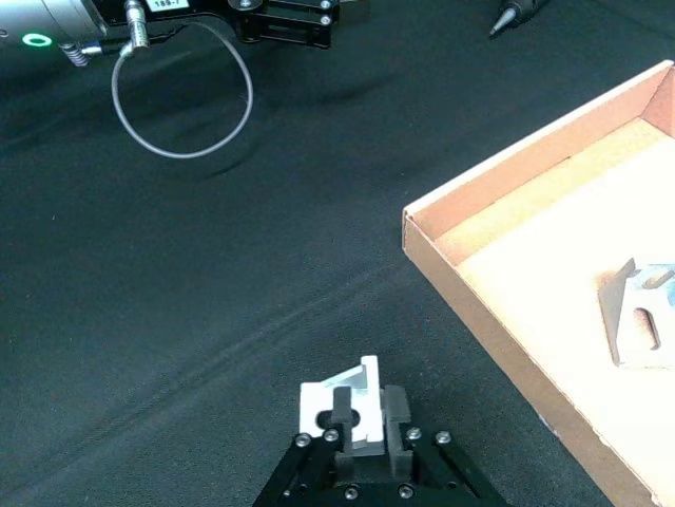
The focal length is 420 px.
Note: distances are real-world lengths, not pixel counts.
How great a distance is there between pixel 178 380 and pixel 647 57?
0.401m

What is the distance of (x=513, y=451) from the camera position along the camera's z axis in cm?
19.1

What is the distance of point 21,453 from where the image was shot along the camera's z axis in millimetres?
211

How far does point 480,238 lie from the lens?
24.8 cm

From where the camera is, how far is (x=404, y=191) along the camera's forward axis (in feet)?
0.897

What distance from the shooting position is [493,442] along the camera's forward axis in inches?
7.64

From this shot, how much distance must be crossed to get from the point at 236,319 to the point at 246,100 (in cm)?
18.6

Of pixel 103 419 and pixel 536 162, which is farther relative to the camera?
pixel 536 162

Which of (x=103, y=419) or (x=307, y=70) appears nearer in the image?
(x=103, y=419)

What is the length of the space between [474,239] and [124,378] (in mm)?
214

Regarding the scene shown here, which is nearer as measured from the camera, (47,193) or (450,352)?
(450,352)

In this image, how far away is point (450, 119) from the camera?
303mm

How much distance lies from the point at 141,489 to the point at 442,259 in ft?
0.601

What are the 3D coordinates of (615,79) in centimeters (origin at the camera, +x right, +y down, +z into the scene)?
(20.9, -13.1, 30.8)

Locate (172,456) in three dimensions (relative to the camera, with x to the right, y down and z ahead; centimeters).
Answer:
(-8.1, 10.0, 20.4)

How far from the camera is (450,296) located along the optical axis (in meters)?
0.220

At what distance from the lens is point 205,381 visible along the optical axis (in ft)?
0.726

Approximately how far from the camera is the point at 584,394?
200 mm

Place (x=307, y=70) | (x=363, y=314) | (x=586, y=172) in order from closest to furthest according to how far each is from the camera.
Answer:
(x=363, y=314), (x=586, y=172), (x=307, y=70)

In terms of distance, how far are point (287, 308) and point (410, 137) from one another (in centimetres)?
15.2

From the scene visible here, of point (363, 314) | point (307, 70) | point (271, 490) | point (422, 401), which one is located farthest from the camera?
point (307, 70)

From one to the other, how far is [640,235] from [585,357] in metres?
0.087

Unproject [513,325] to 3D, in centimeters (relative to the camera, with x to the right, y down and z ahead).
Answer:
(9.4, 3.8, 22.0)
